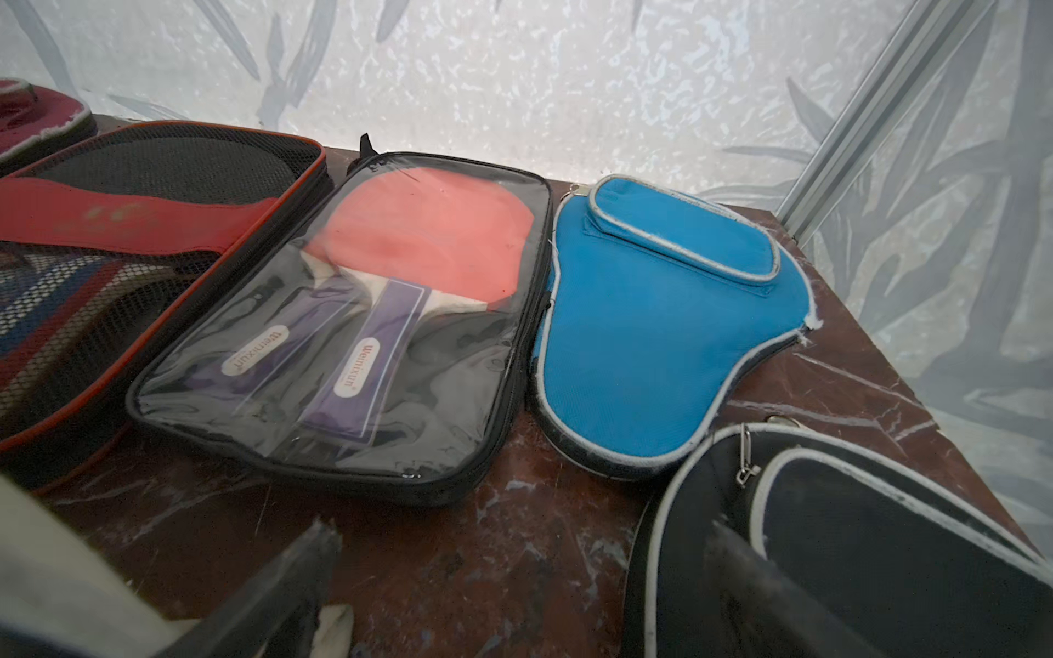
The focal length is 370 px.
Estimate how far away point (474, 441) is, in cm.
15.9
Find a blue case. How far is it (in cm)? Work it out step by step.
Location: (678, 293)
Edges: (553, 230), (721, 400)
Apparent size = √((721 − 553)² + (400 − 230)²) = 239 px
Real size ≈ 15.8 cm
Depth = focal length × real size ÷ apparent size = 370 × 15.8 ÷ 239 = 24.5 cm
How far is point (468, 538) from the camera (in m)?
0.165
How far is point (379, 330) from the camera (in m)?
0.201
